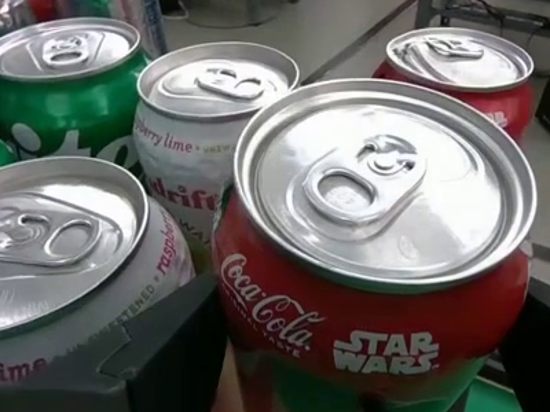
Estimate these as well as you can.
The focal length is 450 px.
Question: I'd like the distance from the camera to the spot at 62,55. I need it in centimeters. Answer in JSON.
Answer: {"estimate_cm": 17.3}

Question: I need to know which is nearer the camera, the spot at 396,61 or the spot at 535,139. Answer in JSON.
Answer: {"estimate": "spot at 396,61"}

Question: farther from camera: the spot at 447,67 or the spot at 234,205? Answer in JSON.
Answer: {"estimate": "spot at 447,67"}

Question: Am I right that the spot at 4,262 is closer to the camera than the spot at 266,39, or not? Answer in JSON.
Answer: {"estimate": true}

